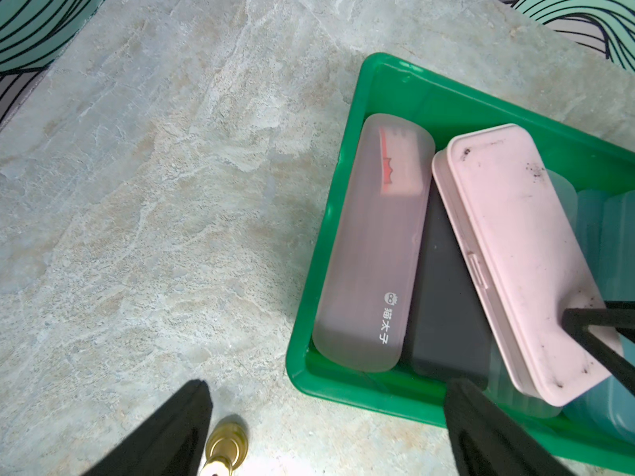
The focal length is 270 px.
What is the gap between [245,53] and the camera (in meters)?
0.275

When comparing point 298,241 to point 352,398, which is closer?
point 352,398

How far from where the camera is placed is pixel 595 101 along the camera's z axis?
33.3 centimetres

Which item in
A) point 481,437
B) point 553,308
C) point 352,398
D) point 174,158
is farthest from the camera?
point 174,158

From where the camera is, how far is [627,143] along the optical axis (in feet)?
1.062

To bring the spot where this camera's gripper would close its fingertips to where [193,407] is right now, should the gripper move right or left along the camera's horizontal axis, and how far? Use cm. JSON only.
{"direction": "left", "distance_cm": 4.3}

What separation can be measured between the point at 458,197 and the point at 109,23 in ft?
1.178

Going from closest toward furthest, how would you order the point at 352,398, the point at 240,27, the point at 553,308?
1. the point at 352,398
2. the point at 553,308
3. the point at 240,27

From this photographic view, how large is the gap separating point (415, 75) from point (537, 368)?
235 millimetres

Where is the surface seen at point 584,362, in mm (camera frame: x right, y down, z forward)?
(202, 88, 191)

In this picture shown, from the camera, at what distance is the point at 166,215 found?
23.1 centimetres

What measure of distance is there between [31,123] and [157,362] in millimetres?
218

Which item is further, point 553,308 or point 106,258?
point 106,258

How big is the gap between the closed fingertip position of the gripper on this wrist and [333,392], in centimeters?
7.5

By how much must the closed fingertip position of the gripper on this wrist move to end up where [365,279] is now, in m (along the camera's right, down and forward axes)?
(0.035, -0.019, 0.120)

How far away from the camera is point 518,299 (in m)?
0.197

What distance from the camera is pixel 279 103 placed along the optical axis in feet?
0.876

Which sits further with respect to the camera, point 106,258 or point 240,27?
point 240,27

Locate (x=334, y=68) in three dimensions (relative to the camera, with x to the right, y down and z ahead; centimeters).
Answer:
(1.9, -16.9, 28.5)

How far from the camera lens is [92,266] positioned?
217mm

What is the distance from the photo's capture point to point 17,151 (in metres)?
0.230

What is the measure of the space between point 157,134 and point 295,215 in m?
0.141

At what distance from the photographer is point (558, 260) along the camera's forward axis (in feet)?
0.686

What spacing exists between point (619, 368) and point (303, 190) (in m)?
0.256

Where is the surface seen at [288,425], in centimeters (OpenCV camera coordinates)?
(-2.2, 13.6, 20.8)

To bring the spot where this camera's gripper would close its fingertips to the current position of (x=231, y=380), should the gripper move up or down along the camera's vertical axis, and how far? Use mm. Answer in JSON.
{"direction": "down", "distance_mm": 53}

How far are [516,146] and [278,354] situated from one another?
0.268 meters
